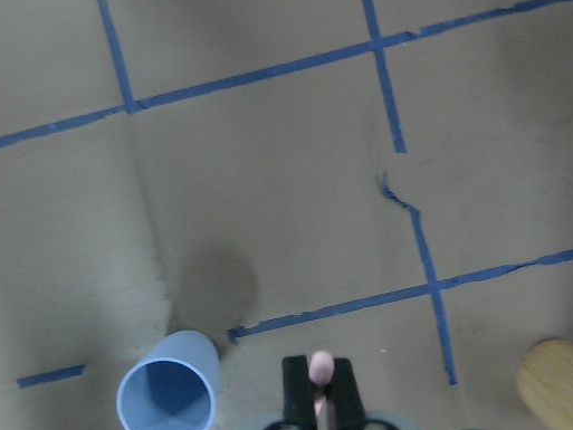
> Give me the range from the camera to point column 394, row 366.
about 519 mm
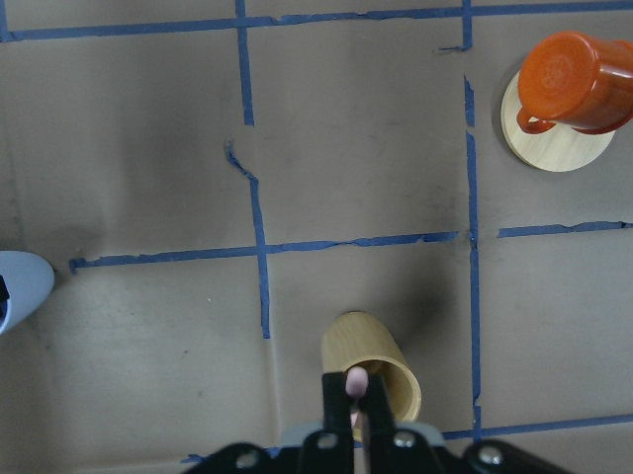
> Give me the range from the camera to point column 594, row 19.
about 489 mm
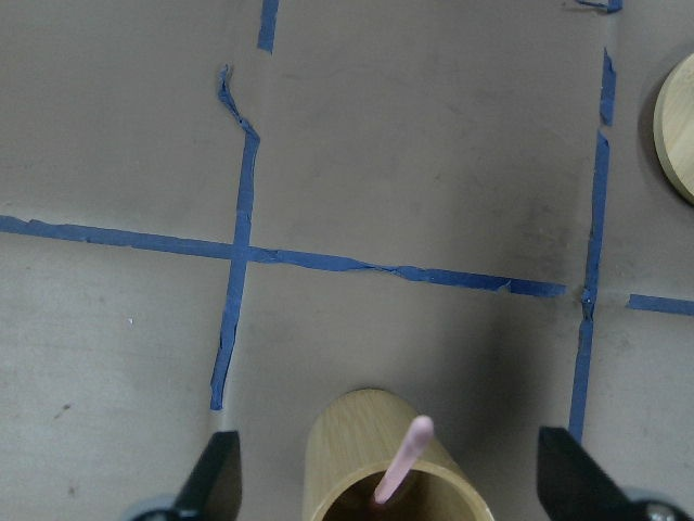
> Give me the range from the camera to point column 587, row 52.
about 348 mm
